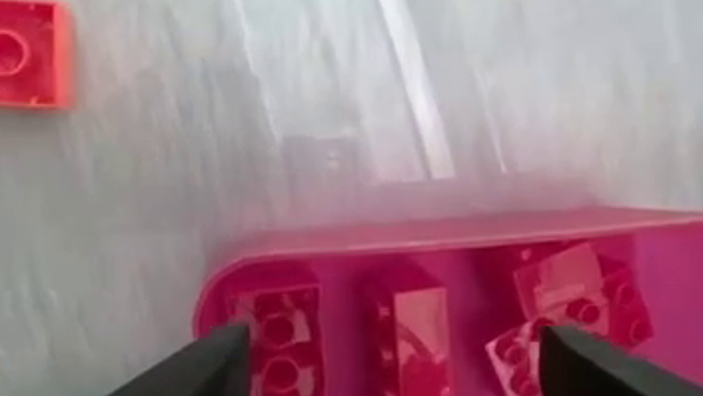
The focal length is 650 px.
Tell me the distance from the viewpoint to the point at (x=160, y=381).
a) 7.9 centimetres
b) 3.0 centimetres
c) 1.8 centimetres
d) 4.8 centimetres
a)
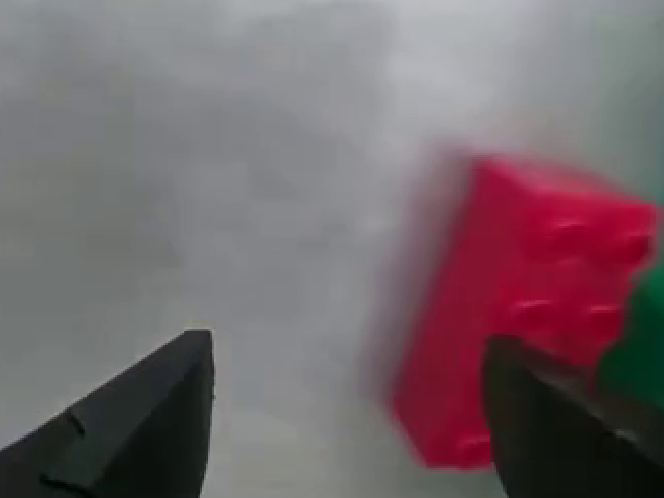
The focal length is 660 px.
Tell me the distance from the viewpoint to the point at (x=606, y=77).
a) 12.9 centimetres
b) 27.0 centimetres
a)
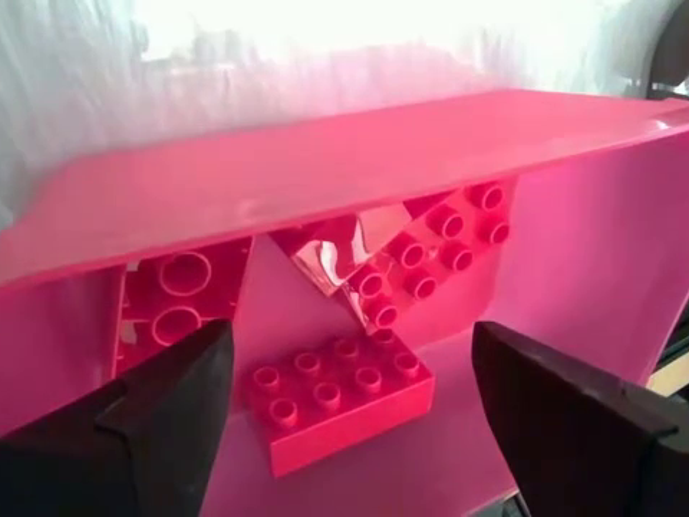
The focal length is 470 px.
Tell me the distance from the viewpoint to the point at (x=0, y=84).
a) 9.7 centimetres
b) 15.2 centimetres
a)
